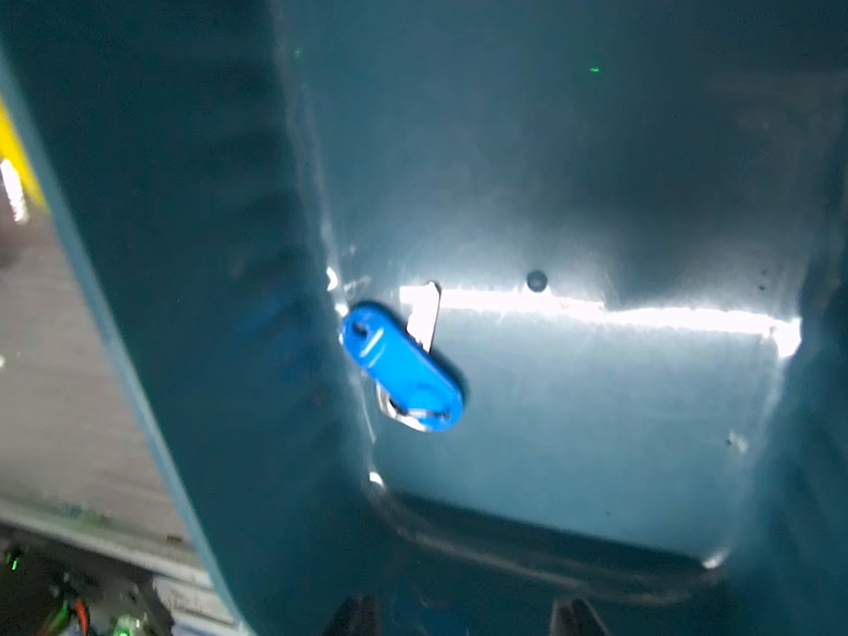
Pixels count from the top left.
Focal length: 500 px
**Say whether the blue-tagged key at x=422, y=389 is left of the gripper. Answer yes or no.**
yes

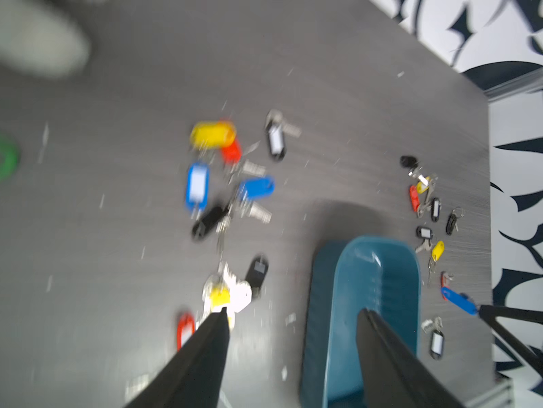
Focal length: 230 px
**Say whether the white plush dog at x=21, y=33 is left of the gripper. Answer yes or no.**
yes

